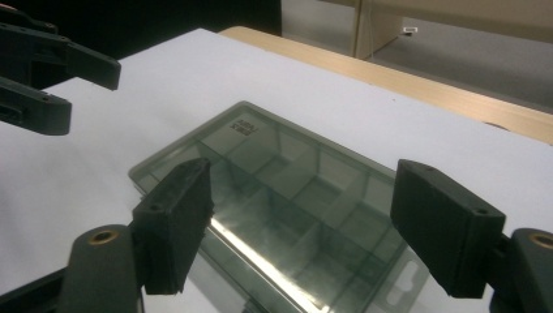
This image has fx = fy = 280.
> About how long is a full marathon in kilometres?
A full marathon is about 42.2 kilometres long.
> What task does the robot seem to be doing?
It seems to be reaching with its gripper to grasp or handle a plastic container on the table.
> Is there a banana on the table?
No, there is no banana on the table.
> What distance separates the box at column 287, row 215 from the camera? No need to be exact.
I'd say 19 cm.
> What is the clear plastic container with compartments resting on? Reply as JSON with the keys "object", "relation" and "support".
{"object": "clear plastic container with compartments", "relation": "on", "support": "white table surface"}
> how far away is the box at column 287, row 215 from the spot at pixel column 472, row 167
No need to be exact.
Close to 20 cm.
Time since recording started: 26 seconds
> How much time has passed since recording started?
26 seconds have passed since recording started.
